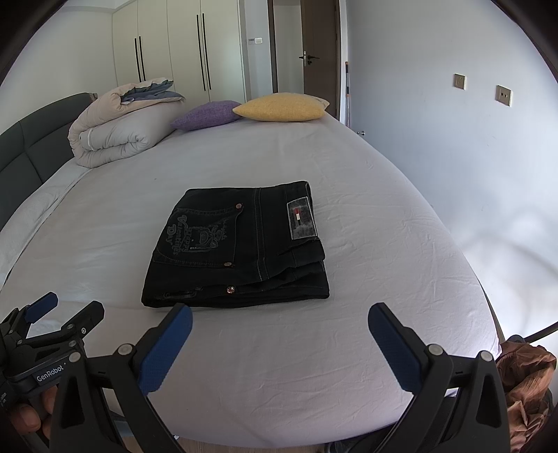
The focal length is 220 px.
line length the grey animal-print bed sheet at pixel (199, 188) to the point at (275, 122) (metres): Not in view.
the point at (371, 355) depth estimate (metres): 0.189
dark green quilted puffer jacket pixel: Not in view.
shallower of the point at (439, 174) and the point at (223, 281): point at (223, 281)
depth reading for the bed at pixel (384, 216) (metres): 0.353
